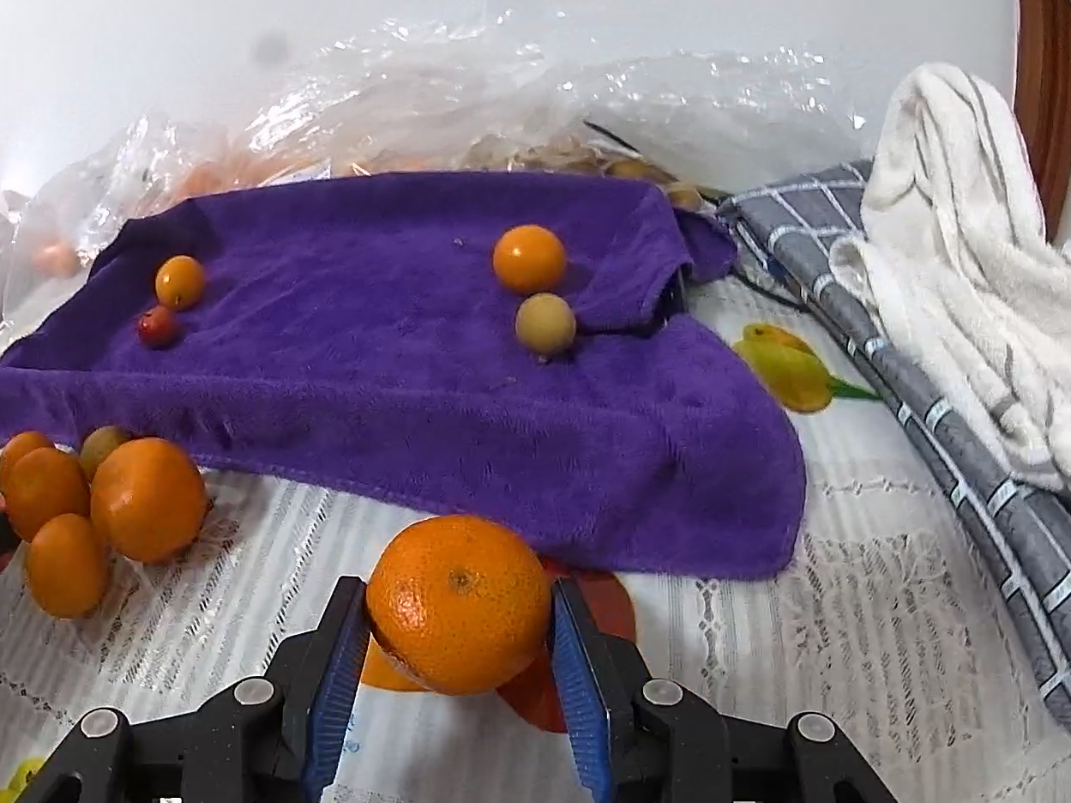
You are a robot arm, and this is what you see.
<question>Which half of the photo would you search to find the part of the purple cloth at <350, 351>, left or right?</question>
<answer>Left</answer>
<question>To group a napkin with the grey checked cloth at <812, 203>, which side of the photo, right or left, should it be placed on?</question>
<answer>Right</answer>
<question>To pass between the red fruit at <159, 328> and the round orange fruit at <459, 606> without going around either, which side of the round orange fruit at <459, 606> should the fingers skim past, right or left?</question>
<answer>Left</answer>
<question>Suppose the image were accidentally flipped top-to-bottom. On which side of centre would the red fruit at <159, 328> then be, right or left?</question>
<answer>Left</answer>
